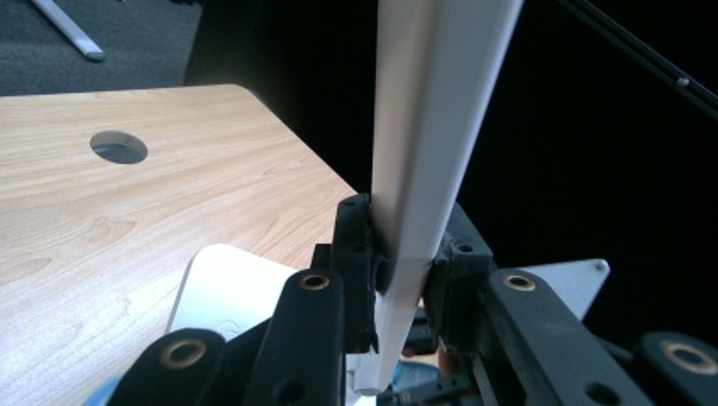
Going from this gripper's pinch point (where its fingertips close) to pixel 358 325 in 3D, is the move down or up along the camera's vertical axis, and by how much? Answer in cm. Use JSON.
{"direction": "down", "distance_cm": 1.8}

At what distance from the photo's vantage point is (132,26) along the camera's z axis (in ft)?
5.43

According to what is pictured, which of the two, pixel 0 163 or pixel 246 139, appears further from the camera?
pixel 246 139

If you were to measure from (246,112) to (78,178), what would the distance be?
0.26 m

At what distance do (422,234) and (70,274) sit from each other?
0.990ft

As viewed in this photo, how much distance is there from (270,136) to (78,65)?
4.001ft

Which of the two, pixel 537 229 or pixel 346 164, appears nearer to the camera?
pixel 537 229

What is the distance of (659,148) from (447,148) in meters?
0.98

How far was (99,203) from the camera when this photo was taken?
320mm

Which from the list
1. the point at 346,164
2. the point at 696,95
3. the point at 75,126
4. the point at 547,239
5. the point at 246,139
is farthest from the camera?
the point at 346,164

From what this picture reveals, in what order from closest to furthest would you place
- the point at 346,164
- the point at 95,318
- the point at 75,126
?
the point at 95,318 → the point at 75,126 → the point at 346,164

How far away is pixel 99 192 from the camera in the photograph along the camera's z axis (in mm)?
328

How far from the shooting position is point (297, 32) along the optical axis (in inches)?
41.73

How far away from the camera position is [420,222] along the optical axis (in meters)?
0.07

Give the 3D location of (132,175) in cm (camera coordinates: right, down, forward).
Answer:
(-22.3, -2.8, 36.0)

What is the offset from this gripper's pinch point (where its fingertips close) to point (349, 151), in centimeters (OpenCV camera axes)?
(-3.8, -16.1, 96.8)

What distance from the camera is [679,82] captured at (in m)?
0.76

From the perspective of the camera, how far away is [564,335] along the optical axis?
57 millimetres

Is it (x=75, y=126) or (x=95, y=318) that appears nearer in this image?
(x=95, y=318)

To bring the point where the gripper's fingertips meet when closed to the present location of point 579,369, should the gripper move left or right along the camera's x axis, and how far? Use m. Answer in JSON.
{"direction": "right", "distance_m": 0.021}

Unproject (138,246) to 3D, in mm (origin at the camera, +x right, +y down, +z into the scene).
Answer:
(-190, 36, 313)

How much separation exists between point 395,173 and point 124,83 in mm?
1623

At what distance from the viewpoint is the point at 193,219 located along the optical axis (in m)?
0.36

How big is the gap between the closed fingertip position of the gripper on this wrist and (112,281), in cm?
26.7

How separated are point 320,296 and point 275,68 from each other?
117.5 centimetres

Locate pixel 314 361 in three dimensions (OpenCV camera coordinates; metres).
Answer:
(-0.007, 0.023, 0.053)

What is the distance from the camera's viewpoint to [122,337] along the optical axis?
0.26 metres
